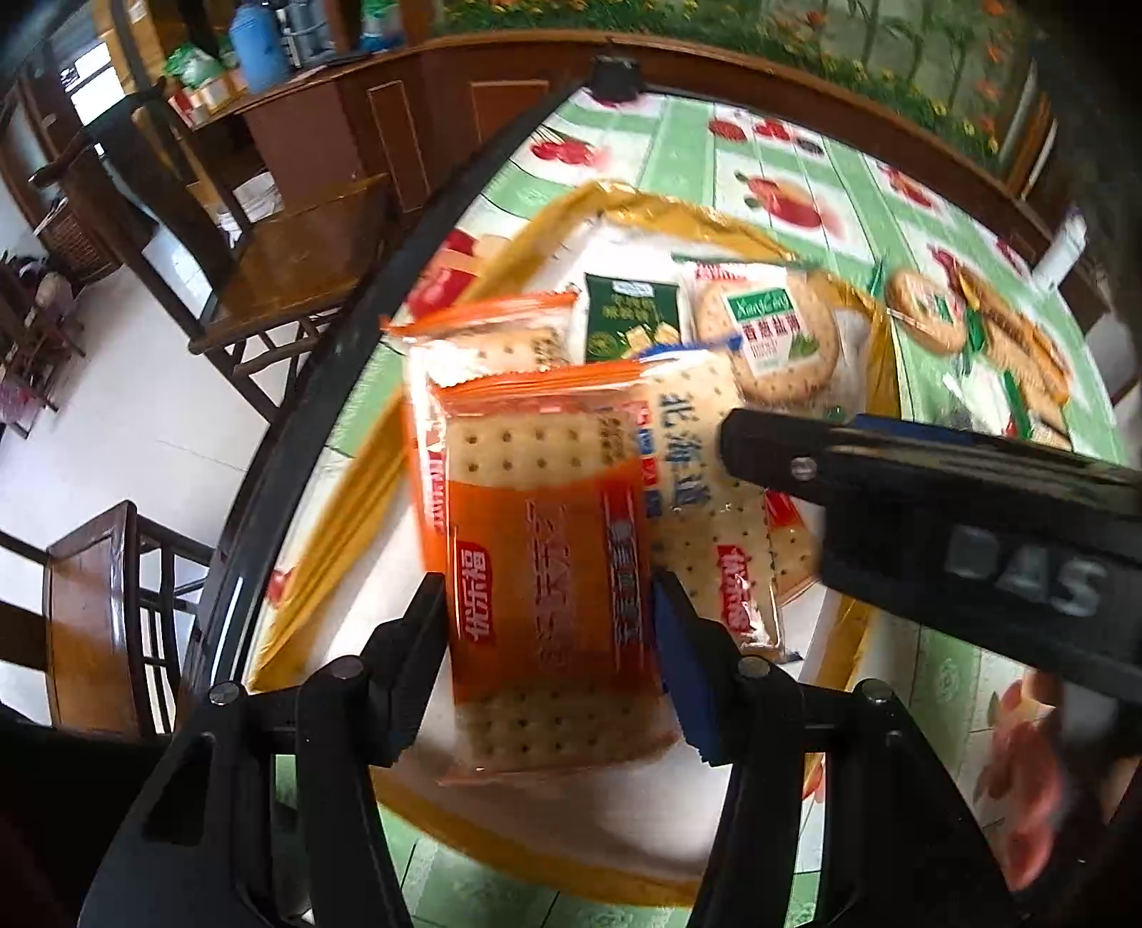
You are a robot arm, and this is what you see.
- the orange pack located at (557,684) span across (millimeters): 49
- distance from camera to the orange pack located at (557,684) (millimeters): 96
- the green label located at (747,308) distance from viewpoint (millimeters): 177
